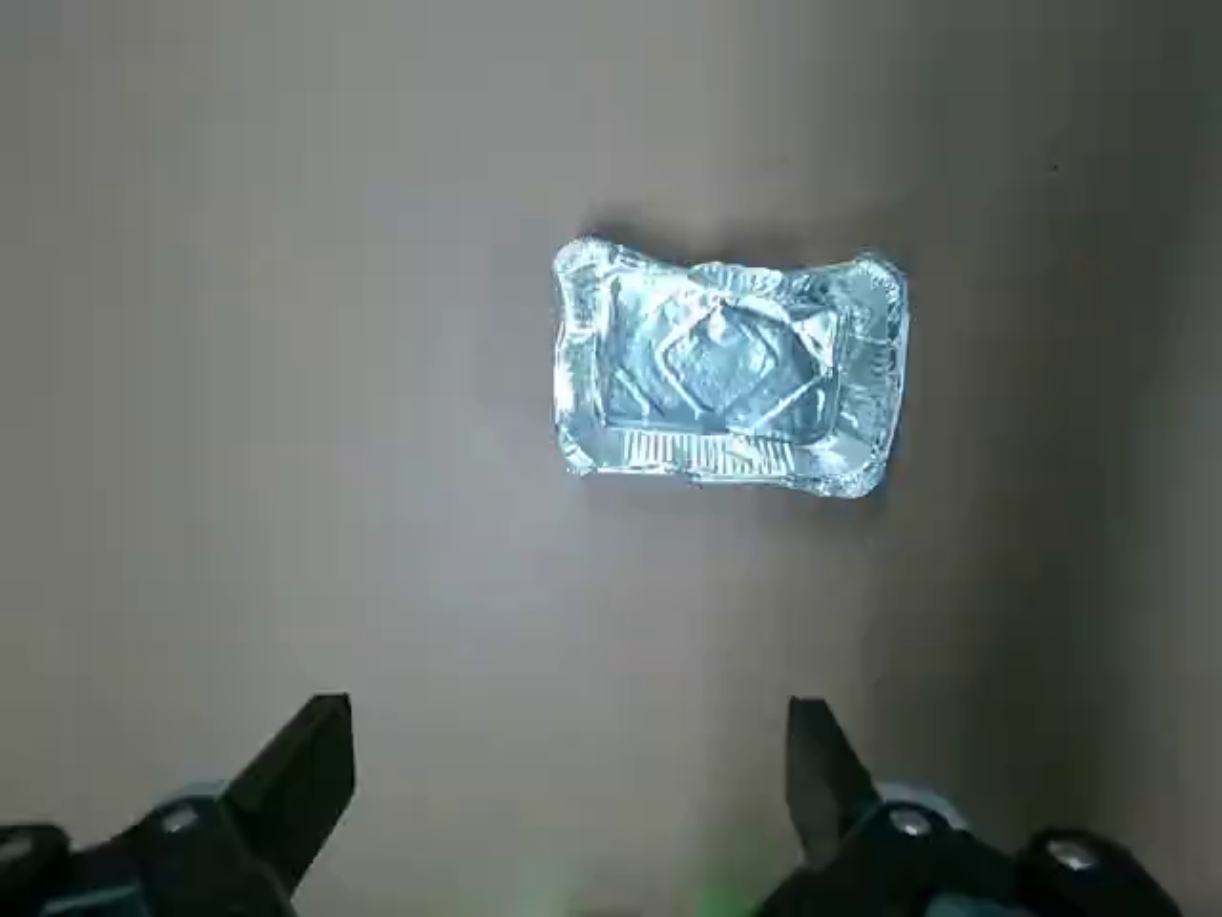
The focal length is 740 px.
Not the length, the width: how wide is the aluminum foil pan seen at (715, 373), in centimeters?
Roughly 14.2 cm.

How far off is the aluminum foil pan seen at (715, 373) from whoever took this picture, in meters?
It's roughly 0.524 m from the lens.

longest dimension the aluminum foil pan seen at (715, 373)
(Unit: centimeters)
Probably 22.7 cm.

